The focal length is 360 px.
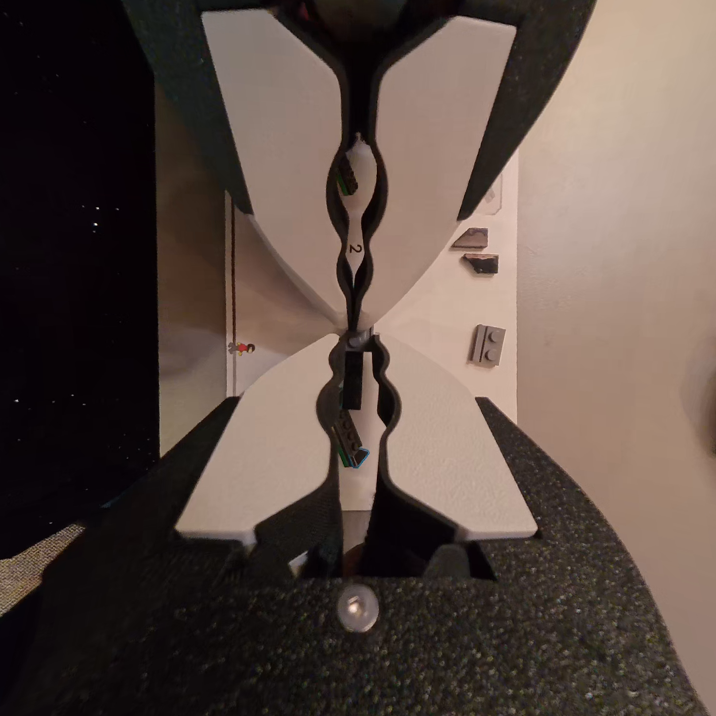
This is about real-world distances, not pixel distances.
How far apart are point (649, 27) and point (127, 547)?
0.263 metres

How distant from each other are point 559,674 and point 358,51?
0.135m

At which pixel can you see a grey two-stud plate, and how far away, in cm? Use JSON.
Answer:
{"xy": [489, 345], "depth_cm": 15.4}

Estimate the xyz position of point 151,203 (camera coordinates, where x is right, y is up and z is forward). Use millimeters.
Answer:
(-92, 69, 162)

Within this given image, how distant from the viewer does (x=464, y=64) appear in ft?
0.246

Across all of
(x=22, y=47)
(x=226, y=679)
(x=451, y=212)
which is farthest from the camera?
(x=22, y=47)

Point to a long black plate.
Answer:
[352,380]

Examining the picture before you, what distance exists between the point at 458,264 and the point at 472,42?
89 millimetres

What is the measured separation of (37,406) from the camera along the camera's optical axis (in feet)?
0.578

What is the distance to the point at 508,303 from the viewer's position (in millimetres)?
157

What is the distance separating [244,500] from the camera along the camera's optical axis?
0.224 feet

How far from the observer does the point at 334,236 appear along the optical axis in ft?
0.338

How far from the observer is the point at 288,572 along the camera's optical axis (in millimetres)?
57

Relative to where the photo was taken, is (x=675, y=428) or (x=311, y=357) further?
(x=675, y=428)

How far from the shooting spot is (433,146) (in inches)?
3.39

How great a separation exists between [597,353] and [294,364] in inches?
5.32

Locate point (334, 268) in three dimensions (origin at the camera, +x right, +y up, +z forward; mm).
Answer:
(-7, 28, 110)

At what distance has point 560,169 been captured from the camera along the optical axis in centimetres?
15.7

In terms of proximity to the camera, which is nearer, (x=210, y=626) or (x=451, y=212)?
(x=210, y=626)
